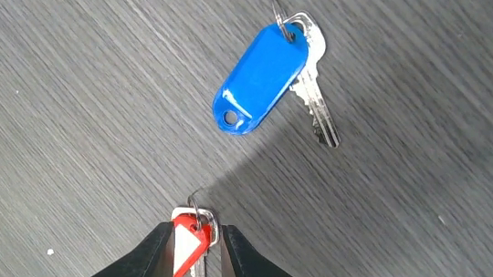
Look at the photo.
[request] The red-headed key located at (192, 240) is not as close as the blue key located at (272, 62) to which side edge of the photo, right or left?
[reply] Right
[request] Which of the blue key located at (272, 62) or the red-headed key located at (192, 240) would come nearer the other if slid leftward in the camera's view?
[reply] The blue key
